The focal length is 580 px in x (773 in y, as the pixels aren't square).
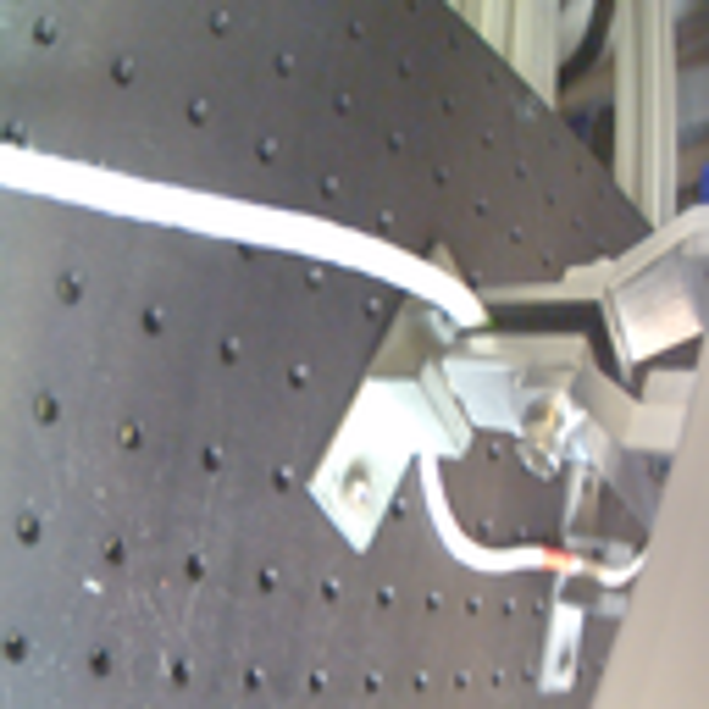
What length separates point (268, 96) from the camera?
0.571 feet

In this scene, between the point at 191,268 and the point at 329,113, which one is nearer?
the point at 191,268

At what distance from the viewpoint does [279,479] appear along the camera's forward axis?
173 mm

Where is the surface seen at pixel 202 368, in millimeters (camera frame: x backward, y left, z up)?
(-159, 41, -3)

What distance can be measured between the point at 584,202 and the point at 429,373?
15.6cm

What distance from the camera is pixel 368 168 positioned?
0.647 feet

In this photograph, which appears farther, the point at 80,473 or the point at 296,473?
the point at 296,473

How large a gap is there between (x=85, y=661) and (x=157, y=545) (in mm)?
31

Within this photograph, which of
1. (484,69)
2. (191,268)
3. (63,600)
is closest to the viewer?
(63,600)

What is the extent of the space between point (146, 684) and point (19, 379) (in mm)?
71

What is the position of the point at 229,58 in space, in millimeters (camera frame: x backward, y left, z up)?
(-166, 36, 67)

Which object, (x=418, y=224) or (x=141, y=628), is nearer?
(x=141, y=628)

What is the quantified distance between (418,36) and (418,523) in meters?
0.14

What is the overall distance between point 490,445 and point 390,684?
8.2cm

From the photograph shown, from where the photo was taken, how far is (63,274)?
13.6 centimetres

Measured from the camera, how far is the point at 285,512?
174 millimetres

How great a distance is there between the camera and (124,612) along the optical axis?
0.468ft

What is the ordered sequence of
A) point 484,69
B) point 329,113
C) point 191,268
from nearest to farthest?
point 191,268, point 329,113, point 484,69

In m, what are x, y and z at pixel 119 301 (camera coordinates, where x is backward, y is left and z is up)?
(-0.145, 0.061, 0.010)

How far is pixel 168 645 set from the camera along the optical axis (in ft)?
0.49

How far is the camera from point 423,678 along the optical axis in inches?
8.14

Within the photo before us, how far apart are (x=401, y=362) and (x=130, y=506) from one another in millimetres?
93

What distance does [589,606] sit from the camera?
248 millimetres
